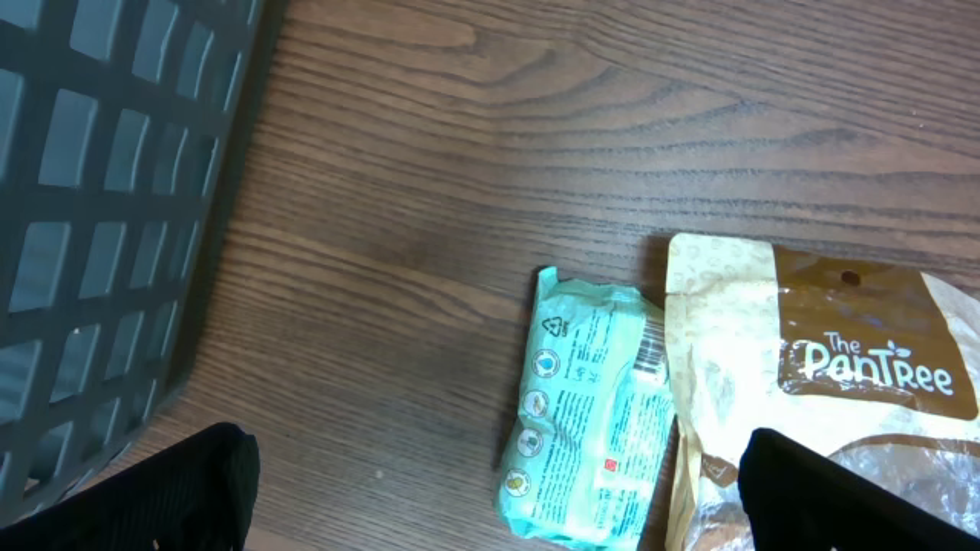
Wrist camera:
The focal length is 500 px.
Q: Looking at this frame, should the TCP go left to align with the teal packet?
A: no
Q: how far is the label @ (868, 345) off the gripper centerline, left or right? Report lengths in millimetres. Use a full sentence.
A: Taken left-right from the claw, the label @ (868, 345) is located 151 millimetres to the right.
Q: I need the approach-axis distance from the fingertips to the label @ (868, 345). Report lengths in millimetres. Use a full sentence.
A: The along-axis distance from the fingertips to the label @ (868, 345) works out to 94 millimetres.
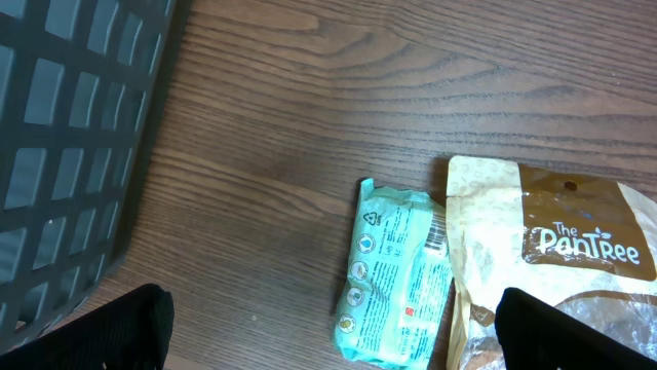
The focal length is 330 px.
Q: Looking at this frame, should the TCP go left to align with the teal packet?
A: no
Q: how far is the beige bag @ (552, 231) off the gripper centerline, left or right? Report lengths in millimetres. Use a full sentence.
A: Taken left-right from the claw, the beige bag is located 134 millimetres to the right.
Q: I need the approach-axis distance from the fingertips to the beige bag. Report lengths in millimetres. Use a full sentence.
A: The along-axis distance from the fingertips to the beige bag works out to 96 millimetres.
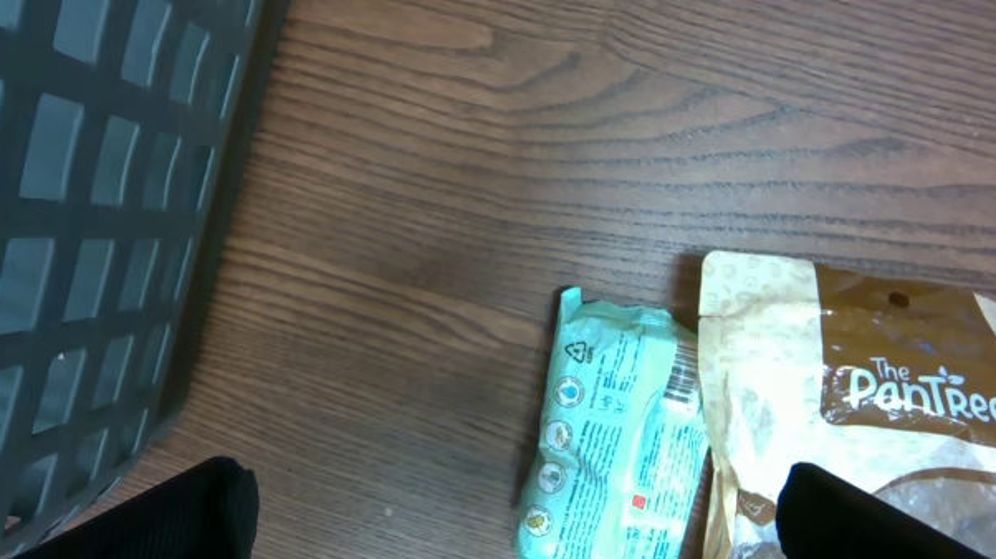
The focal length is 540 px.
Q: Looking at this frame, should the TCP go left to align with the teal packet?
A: no
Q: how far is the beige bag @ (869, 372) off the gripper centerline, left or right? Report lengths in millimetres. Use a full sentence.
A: Taken left-right from the claw, the beige bag is located 134 millimetres to the right.
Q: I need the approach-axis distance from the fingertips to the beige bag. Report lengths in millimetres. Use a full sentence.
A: The along-axis distance from the fingertips to the beige bag works out to 96 millimetres.
